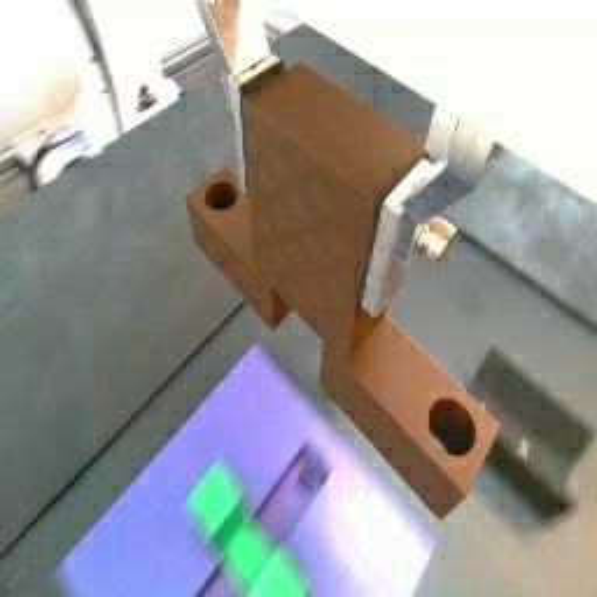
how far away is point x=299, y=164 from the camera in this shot Seen from the camera, point x=299, y=164 lies at a depth of 5 inches.
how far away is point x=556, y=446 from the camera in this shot Seen from the camera, point x=556, y=446 lies at a depth of 16 inches.
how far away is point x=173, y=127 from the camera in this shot Seen from the camera, point x=173, y=127 lies at a depth of 17 inches.
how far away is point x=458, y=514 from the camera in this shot Seen from the camera, point x=458, y=514 lies at a depth of 15 inches.
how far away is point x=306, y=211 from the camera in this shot Seen from the camera, point x=306, y=211 lies at a depth of 6 inches.
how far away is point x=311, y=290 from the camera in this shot Seen from the camera, point x=311, y=290 lies at a depth of 6 inches.
